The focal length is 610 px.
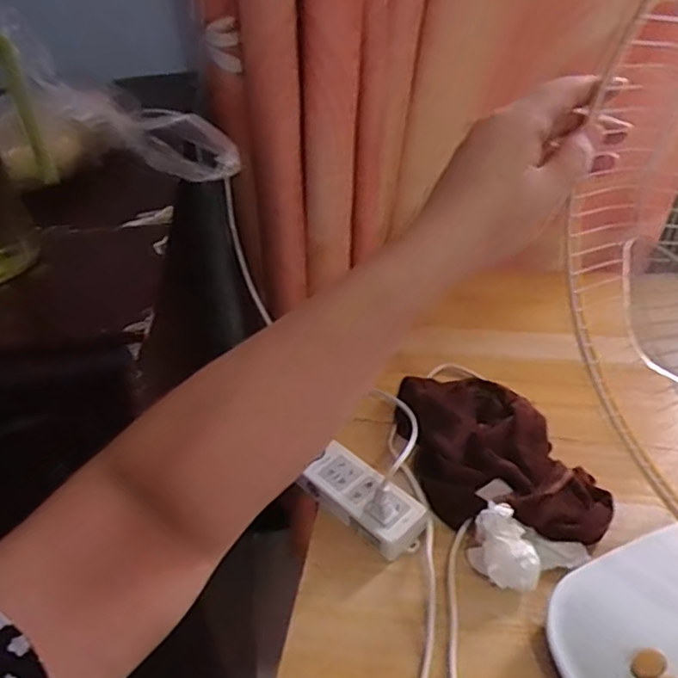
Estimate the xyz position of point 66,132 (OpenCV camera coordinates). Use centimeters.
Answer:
(-21.6, -16.4, 48.2)

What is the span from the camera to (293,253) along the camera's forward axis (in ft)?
2.467

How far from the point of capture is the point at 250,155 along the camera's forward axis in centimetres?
70.5

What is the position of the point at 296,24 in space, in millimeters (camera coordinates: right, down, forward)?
(-43, -316, 610)

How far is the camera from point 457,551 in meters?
0.572

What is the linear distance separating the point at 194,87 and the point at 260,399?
25.02 inches

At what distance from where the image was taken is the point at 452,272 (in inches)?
12.45

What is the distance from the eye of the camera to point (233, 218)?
71.0cm

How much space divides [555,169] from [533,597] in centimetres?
39.0

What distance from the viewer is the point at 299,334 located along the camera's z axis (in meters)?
0.327

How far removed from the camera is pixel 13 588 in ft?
0.888

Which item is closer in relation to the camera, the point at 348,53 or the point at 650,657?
the point at 650,657

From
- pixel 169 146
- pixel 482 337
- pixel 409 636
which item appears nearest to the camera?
pixel 409 636

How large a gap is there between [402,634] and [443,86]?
64.6cm

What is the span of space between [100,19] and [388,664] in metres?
0.648

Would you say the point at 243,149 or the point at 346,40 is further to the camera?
the point at 243,149

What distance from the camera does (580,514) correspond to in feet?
1.865

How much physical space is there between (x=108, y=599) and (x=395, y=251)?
21.7cm

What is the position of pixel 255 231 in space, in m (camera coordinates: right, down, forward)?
(-0.103, -0.131, 0.743)

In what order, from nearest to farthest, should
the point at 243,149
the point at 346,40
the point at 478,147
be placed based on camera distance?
the point at 478,147
the point at 346,40
the point at 243,149

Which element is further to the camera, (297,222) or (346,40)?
(297,222)

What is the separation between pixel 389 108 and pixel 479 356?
335mm

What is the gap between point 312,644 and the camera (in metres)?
0.522
